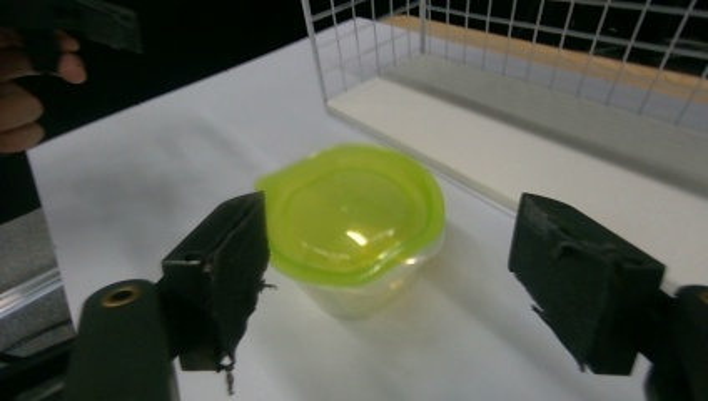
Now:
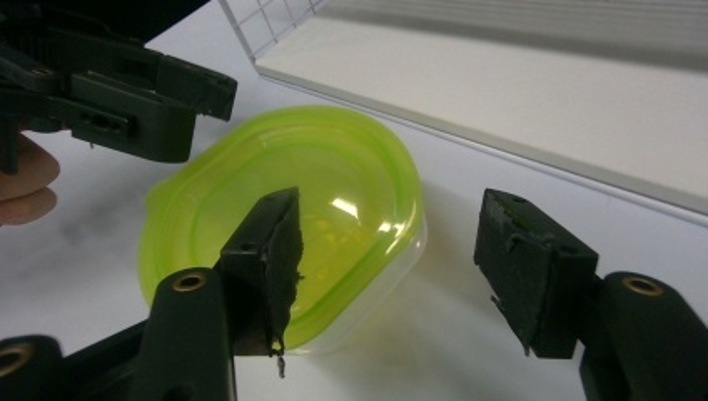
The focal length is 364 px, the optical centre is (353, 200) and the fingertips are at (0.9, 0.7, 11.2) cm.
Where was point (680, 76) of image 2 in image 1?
[647, 181]
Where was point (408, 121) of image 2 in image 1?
[439, 171]
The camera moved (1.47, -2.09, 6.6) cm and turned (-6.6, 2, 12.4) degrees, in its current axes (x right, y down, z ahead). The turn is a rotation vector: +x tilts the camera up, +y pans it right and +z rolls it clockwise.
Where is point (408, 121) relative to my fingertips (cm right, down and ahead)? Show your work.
Match in image 1: (439, 171)
Lens distortion: small
With the camera's turn undone = (439, 171) rotated by (6.6, -2, -12.4) degrees = (414, 112)
Parallax in y = 112 − 121 = -9 px, too small to triangulate
Depth ≈ 22.8 cm
Right of the camera = (x − centre x) × depth / focal length = (408 − 353) × 22.8 / 364 = 3.4 cm
Down from the camera = (y − centre y) × depth / focal length = (121 − 200) × 22.8 / 364 = -4.9 cm
From the fingertips = (right, down, depth) − fingertips = (3.4, -4.9, 22.8) − (0.9, 0.7, 11.2) = (2.5, -5.6, 11.6) cm
Would closing now pinch that exact spot? no
